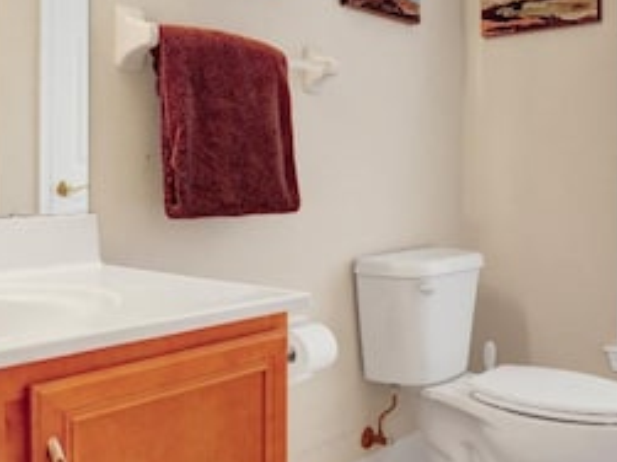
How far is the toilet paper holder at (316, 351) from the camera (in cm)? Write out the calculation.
Opposite edges: (308, 319), (308, 379)
True size ≈ 11.0 cm
Apparent size = 379 - 319 = 60 px
Focal length ≈ 770 px
Depth = focal length · true size / apparent size = 770 · 11.0 / 60 = 141.2 cm
